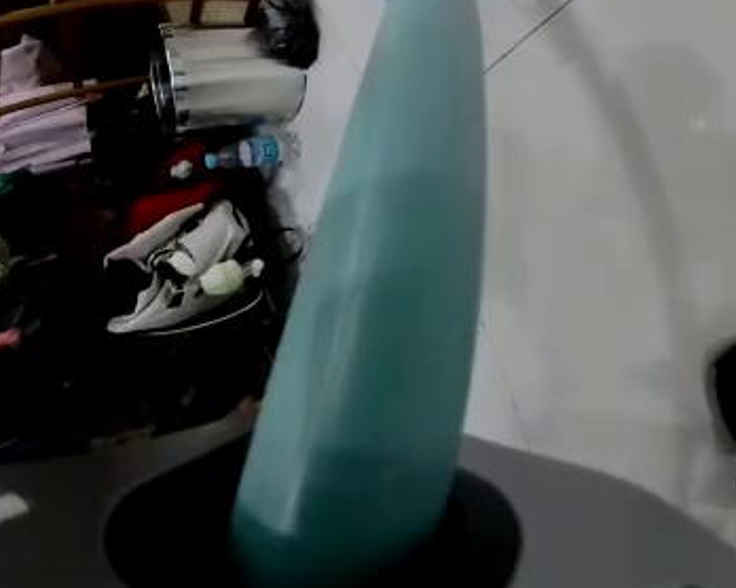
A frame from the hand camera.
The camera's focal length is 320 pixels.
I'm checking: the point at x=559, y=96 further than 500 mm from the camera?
no
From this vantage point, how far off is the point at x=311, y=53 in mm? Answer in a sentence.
I'd say 493 mm.
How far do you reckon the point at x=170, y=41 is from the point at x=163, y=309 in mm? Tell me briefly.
Just about 533 mm.
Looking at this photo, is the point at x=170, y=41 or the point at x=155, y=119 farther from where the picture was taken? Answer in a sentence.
The point at x=155, y=119 lies farther out.
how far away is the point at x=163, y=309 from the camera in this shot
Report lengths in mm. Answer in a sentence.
That's 584 mm.
